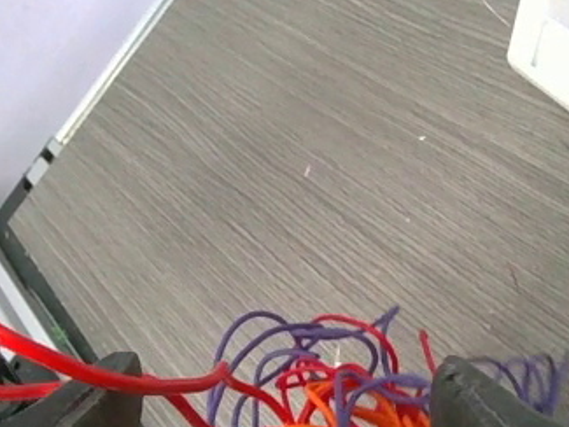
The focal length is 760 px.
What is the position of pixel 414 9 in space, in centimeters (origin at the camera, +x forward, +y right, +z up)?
(43.4, 7.3, 11.3)

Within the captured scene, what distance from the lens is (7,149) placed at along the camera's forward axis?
661mm

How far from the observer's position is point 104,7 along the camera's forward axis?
653 millimetres

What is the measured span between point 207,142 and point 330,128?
0.09 m

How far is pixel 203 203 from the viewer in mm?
466

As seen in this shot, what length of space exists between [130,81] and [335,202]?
23.2 centimetres

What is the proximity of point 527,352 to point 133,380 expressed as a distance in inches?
8.78

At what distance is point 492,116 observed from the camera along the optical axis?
0.37m

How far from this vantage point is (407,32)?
1.407 feet

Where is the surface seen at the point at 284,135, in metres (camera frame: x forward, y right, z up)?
(0.452, 0.000, 0.045)

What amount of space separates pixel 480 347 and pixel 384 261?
70mm

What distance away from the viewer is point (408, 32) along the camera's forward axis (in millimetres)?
429

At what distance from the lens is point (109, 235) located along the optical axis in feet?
1.66

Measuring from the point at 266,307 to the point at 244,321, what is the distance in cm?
1.5

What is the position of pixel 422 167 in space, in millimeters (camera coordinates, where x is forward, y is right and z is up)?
(384, 70, 23)

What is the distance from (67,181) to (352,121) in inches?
9.54

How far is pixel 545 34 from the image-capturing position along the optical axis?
0.32m

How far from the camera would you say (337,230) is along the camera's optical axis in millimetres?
398
